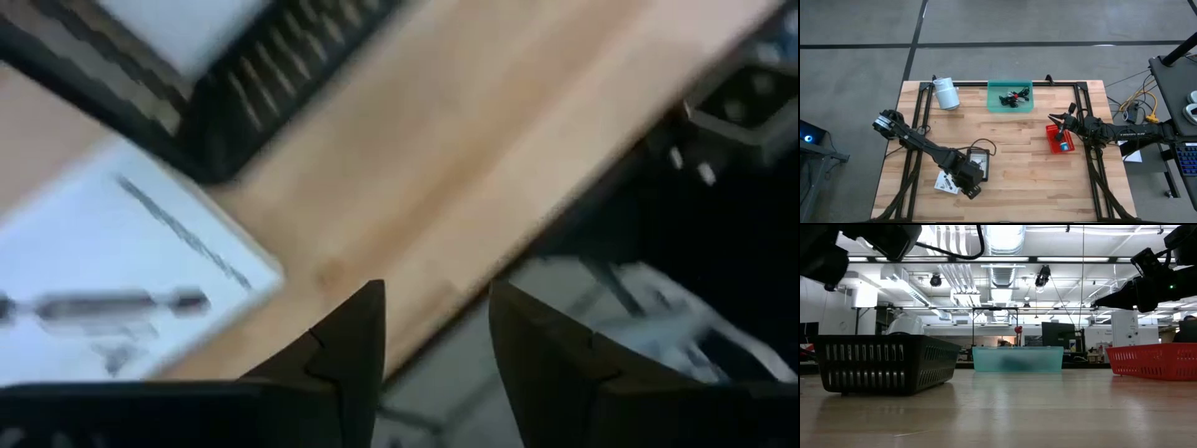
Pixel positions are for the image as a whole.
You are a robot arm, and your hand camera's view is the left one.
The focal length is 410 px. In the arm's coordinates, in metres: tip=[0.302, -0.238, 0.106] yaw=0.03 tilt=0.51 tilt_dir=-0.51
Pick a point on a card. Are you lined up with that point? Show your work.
Card: pixel (106, 266)
Going straight down, the gripper lands at: (308, 131)
Offset right in the image ≈ -0.105 m
Offset up in the image ≈ -0.041 m
Image right, in the arm's axes = (cos(yaw), sin(yaw)) = (cos(0.03), sin(0.03)) = (1.000, 0.030)
Image up, in the arm's axes = (-sin(yaw), cos(yaw)) = (-0.030, 1.000)
Move = offset right * image right + offset up * image up = -0.105 * (1.000, 0.030) + (-0.041) * (-0.030, 1.000) = (-0.104, -0.044) m
Goal = tip + move = (0.302, -0.238) + (-0.104, -0.044) = (0.198, -0.282) m
Distance to move = sqrt((-0.104)^2 + (-0.044)^2) = 0.113 m
Lined up (within 0.02 m)? 0.113 >= 0.02, so no
